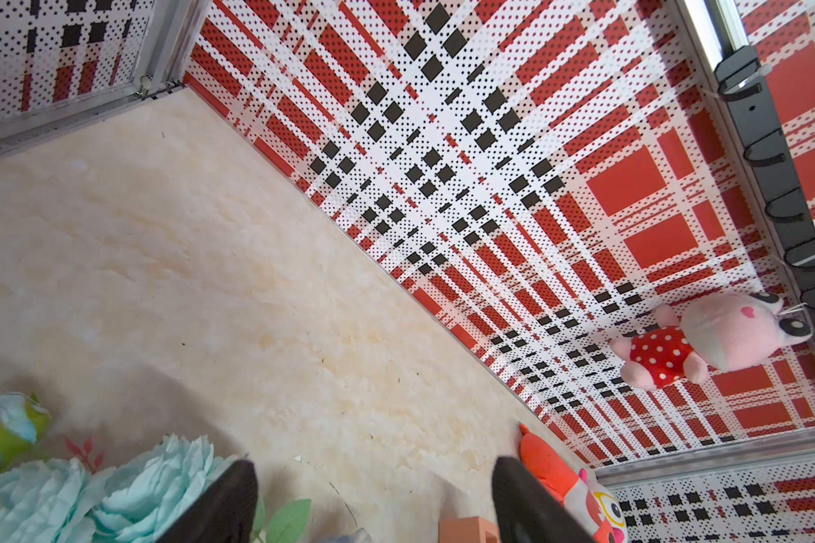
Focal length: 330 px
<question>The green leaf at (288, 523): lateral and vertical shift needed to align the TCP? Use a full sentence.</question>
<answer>Lining up the fingers on the green leaf at (288, 523) means moving them 7.1 centimeters to the left and 19.6 centimeters down.</answer>
